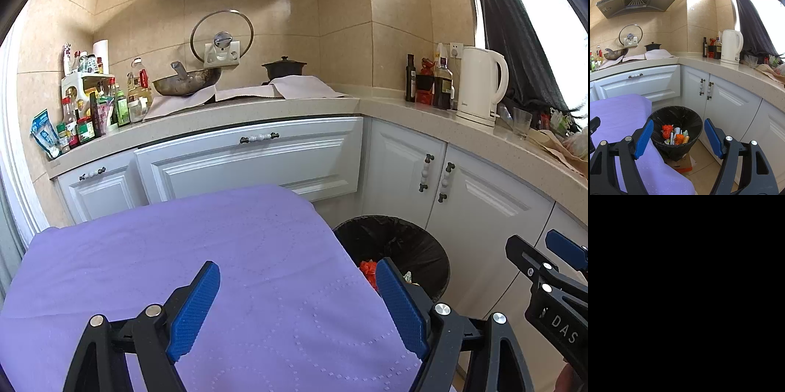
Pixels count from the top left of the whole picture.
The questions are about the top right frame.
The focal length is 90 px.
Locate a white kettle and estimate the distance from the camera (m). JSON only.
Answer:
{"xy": [731, 46], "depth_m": 0.517}

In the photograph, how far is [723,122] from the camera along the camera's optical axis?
0.513 m

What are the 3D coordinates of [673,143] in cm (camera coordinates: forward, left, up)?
(37.8, 5.9, -20.7)

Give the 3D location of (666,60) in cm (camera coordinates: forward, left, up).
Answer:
(71.9, 17.4, 31.2)

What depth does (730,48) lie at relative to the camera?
0.525 m

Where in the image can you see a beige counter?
(731,67)

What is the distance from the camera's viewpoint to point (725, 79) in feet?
1.444

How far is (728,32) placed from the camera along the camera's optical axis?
489 mm

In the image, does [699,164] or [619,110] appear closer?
[619,110]

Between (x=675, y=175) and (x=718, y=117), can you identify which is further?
(x=718, y=117)

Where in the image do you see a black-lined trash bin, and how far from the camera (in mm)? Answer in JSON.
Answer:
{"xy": [676, 120], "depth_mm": 544}

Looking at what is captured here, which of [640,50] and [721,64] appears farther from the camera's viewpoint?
[640,50]

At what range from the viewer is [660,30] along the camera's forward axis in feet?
3.276

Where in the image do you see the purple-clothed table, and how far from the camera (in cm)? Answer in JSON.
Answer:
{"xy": [616, 114], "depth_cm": 31.1}

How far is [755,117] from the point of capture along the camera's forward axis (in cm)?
32.0

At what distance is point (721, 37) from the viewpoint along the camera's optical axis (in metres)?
0.837

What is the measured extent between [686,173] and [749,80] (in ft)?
2.633

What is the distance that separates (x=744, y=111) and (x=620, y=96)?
2.235 feet

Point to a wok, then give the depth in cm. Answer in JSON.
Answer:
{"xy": [616, 55], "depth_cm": 62.4}

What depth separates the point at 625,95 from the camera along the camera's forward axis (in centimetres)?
46.5

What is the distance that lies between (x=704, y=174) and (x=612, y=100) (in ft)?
2.919

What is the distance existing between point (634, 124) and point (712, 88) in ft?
1.490
